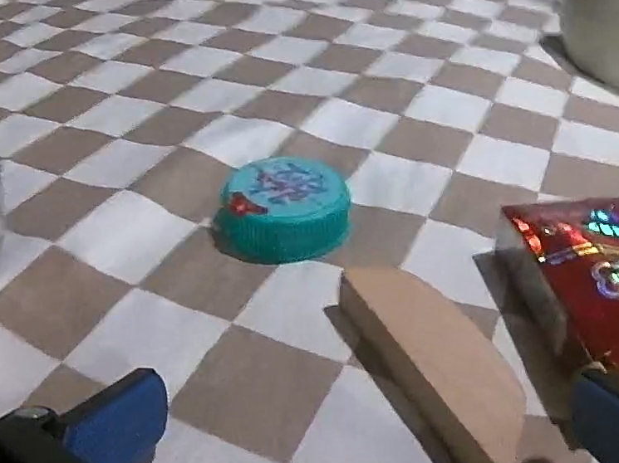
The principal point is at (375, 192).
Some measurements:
### Please provide the camera-relative position of the teal lid as an (x, y, z) triple in centimetres, using the convention x right, y down, z forward.
(-2.9, -0.8, 21.8)

### pos of the torn red snack packet relative to cam, x right, y down, z forward, in centimetres
(7.4, 1.8, 17.9)

